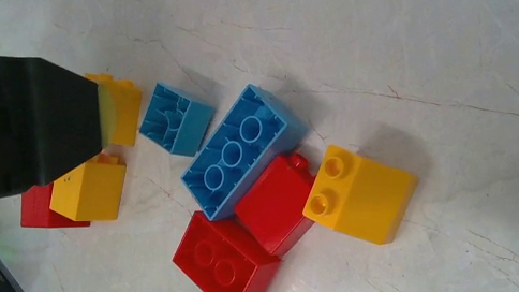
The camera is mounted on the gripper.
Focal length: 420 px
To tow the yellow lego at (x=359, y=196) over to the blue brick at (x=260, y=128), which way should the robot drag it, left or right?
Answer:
left
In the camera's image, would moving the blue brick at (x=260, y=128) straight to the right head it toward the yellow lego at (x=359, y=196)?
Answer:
yes
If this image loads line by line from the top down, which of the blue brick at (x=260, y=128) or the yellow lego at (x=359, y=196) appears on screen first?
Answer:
the blue brick
